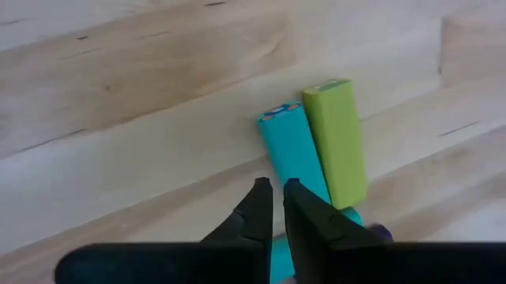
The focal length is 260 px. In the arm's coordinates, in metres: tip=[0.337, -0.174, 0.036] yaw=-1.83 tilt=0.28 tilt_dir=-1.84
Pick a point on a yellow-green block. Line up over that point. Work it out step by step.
Yellow-green block: at (336, 142)
Going straight down, the gripper lands at: (252, 153)
Offset right in the picture: about 0.045 m
Offset up in the picture: about 0.008 m
Picture right, in the arm's axes = (cos(yaw), sin(yaw)) = (cos(-1.83), sin(-1.83)) = (-0.256, -0.967)
Picture up, in the arm's axes = (-sin(yaw), cos(yaw)) = (0.967, -0.256)
Move = offset right * picture right + offset up * picture up = 0.045 * (-0.256, -0.967) + 0.008 * (0.967, -0.256) = (-0.004, -0.046) m
Goal = tip + move = (0.337, -0.174) + (-0.004, -0.046) = (0.333, -0.220) m
Length of the move = sqrt((-0.004)^2 + (-0.046)^2) = 0.046 m
Lined up already (within 0.02 m)? 0.046 >= 0.02, so no
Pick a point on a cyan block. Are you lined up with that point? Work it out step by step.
Cyan block: at (288, 146)
Going straight down, the gripper lands at: (252, 153)
Offset right in the picture: about 0.015 m
Offset up in the picture: about 0.008 m
Picture right, in the arm's axes = (cos(yaw), sin(yaw)) = (cos(-1.83), sin(-1.83)) = (-0.256, -0.967)
Picture up, in the arm's axes = (-sin(yaw), cos(yaw)) = (0.967, -0.256)
Move = offset right * picture right + offset up * picture up = 0.015 * (-0.256, -0.967) + 0.008 * (0.967, -0.256) = (0.004, -0.017) m
Goal = tip + move = (0.337, -0.174) + (0.004, -0.017) = (0.341, -0.191) m
Length of the move = sqrt(0.004^2 + (-0.017)^2) = 0.017 m
Lined up (within 0.02 m)? 0.017 < 0.02, so yes
